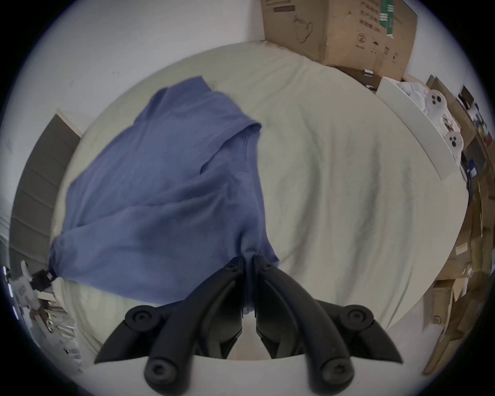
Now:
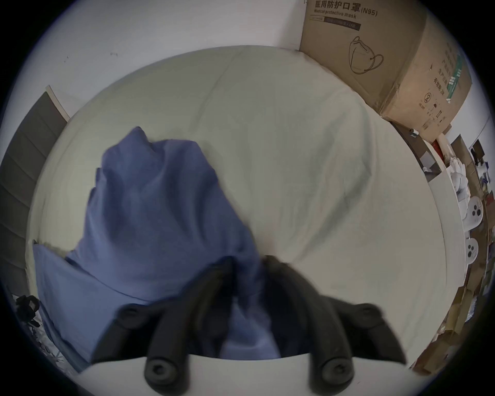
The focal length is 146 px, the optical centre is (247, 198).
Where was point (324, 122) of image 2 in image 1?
[262, 74]
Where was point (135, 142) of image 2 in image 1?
[162, 101]
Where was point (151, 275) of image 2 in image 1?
[170, 141]
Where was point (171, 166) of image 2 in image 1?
[181, 104]
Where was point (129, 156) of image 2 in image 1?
[160, 107]
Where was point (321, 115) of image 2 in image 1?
[261, 72]
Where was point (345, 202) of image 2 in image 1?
[268, 97]
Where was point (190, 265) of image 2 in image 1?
[190, 129]
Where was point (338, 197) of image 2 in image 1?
[263, 96]
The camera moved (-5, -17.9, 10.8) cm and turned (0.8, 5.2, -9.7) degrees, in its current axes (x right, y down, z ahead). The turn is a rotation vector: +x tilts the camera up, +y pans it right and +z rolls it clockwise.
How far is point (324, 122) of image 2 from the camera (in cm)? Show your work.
Match in image 1: (262, 74)
Lens distortion: too large to triangulate
Depth by eye ~ 17.4 cm
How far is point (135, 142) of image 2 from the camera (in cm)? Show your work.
Match in image 1: (162, 101)
Lens distortion: too large to triangulate
Depth by eye ~ 12.0 cm
